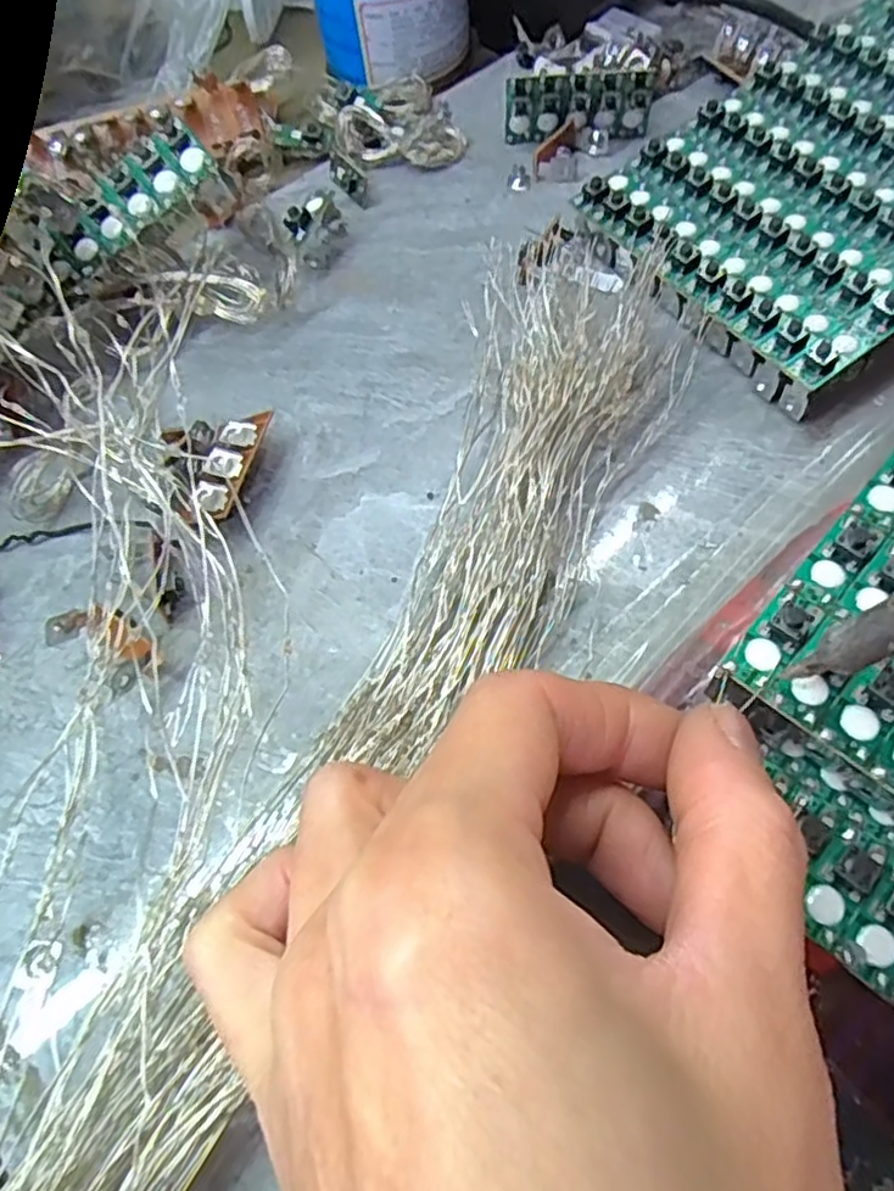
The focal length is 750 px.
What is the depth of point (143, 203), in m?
0.201
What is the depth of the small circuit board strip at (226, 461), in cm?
18.9
